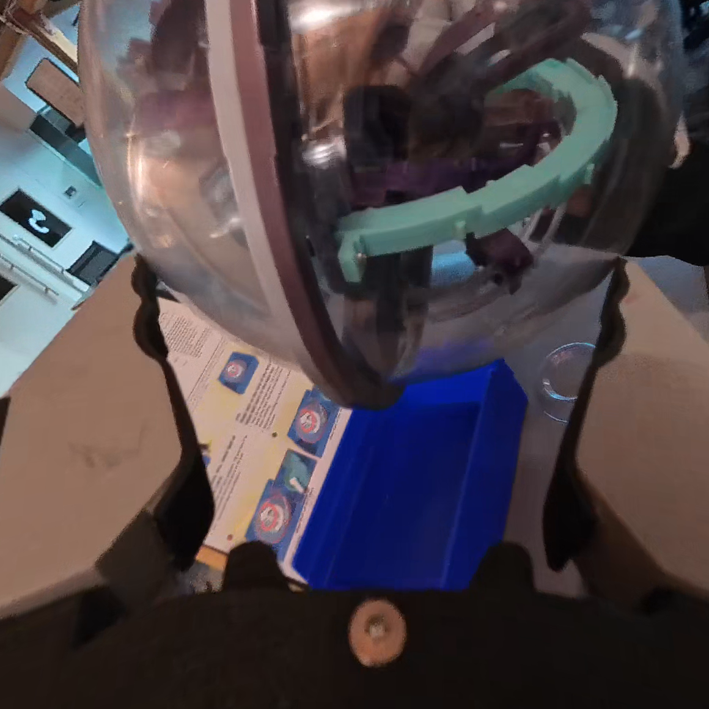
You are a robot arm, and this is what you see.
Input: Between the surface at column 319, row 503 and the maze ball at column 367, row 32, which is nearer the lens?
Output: maze ball at column 367, row 32
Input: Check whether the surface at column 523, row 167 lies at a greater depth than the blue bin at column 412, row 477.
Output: no
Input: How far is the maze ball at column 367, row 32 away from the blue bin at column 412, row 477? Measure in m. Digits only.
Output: 0.657
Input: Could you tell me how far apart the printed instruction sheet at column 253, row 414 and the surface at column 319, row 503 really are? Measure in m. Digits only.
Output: 0.151
